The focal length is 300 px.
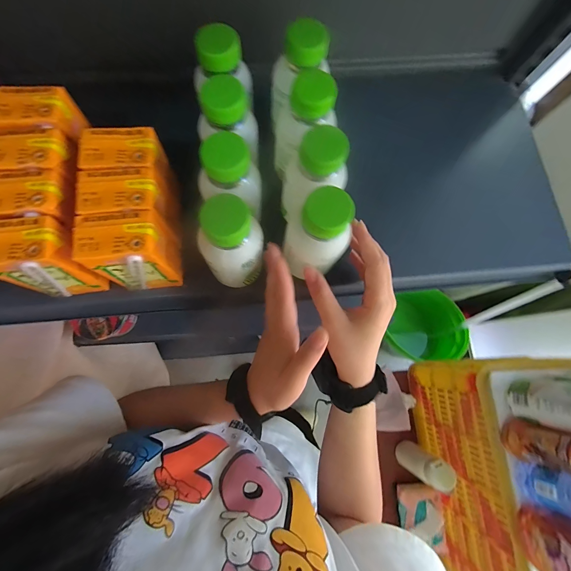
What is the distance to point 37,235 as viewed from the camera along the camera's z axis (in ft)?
0.785

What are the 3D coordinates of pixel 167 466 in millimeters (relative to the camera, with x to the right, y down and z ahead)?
(-100, 150, 247)

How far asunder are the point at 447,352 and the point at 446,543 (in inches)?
28.69

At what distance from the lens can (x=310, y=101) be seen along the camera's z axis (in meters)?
0.267

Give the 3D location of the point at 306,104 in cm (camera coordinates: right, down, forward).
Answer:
(1.8, -16.5, 26.8)

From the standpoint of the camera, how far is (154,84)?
450 mm

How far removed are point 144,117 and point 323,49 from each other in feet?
1.079

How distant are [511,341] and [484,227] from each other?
0.909 meters

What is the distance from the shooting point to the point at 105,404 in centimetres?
33.6

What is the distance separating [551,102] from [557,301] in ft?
2.048

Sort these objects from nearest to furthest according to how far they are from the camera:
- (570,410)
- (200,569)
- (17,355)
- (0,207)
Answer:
(200,569) < (0,207) < (570,410) < (17,355)

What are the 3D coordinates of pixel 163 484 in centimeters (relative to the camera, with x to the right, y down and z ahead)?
(-9.6, 15.5, 23.1)

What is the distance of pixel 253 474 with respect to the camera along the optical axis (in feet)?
0.894

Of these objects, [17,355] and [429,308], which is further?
[429,308]

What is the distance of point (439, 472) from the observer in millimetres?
713

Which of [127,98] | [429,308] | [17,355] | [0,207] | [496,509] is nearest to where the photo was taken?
[0,207]

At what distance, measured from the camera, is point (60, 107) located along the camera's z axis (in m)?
0.269

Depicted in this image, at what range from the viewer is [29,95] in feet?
0.864

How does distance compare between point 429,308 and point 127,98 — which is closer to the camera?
point 127,98

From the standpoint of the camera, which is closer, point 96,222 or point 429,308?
point 96,222

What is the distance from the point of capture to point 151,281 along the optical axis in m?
0.318

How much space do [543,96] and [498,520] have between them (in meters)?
1.155

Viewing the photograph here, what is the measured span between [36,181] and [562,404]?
0.784m
